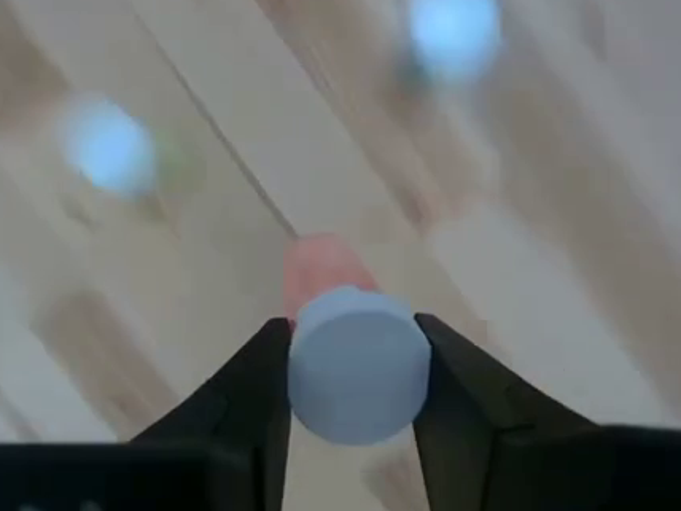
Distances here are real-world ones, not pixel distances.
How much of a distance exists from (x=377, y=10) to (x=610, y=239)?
138 millimetres

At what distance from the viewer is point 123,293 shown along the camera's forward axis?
23.6cm

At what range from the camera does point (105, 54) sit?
217mm

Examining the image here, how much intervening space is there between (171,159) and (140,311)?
7.3 cm

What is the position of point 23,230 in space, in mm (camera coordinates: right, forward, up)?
(-151, 231, 12)

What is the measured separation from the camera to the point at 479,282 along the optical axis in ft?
0.770

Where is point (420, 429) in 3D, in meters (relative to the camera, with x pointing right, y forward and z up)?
(0.012, 0.083, -0.027)

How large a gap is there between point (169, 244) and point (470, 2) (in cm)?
15.6

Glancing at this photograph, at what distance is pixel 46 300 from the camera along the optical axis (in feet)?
0.776

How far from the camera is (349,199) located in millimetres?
228

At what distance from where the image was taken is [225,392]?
7.0 centimetres

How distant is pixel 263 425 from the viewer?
0.210 ft

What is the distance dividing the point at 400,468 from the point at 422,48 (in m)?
0.189

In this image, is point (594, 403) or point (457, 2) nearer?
point (457, 2)

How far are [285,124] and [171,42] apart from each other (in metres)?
0.061

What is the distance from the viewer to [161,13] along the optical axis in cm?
21.4

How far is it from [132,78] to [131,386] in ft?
0.475

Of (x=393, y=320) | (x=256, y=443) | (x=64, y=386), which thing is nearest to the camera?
(x=256, y=443)

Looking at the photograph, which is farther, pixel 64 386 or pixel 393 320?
pixel 64 386

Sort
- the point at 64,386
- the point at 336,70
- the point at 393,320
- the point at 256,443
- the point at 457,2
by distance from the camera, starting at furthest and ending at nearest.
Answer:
the point at 64,386 → the point at 336,70 → the point at 457,2 → the point at 393,320 → the point at 256,443

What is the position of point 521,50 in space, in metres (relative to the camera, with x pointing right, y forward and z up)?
(0.073, 0.217, 0.084)

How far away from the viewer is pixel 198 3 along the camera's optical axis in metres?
0.214
